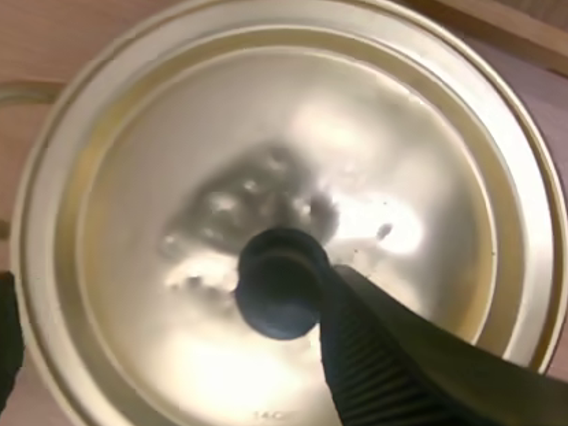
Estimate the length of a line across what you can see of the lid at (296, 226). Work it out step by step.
Physical size ≈ 16.7 cm
Edges: (51, 392), (508, 85)
Size in pixels = √((508 − 51)² + (392 − 85)²) = 551 px
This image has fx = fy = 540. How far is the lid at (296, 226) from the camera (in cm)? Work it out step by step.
Distance from the camera = focal length × physical size / size in pixels = 540 × 16.7 / 551 = 16.4 cm
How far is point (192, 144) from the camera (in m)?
0.165
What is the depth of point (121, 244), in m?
0.169
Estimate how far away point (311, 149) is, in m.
0.161
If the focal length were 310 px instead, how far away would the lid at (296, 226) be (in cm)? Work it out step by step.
Distance from the camera = focal length × physical size / size in pixels = 310 × 16.7 / 551 = 9.4 cm
